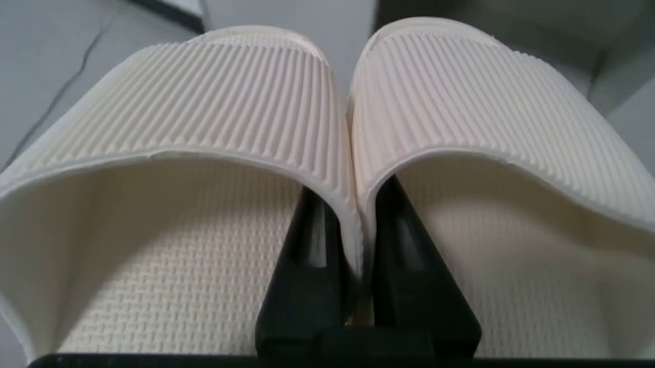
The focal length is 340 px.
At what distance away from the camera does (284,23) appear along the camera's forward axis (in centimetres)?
48.0

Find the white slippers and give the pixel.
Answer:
(257, 133)
